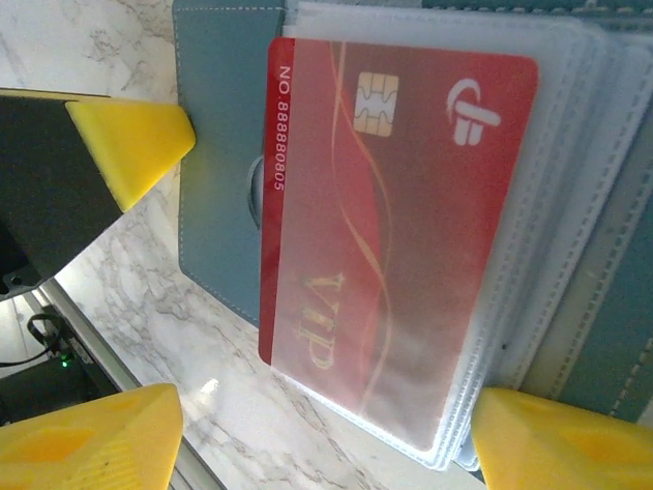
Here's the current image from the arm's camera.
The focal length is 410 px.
Input: The spot at pixel 312,116: less than 6.1 cm from camera?
Output: No.
Input: Judging from the image, how far is the spot at pixel 420,16 from the spot at pixel 530,68?
Output: 2.1 cm.
Input: Estimate the true distance between the spot at pixel 164,70 and the spot at pixel 493,262.
Output: 14.4 cm.
Input: From where the camera is, is the spot at pixel 493,262 the more distant one compared to the spot at pixel 25,287?
Output: No.
Input: Estimate the camera's range to the spot at pixel 164,70.
Output: 15.8 cm.
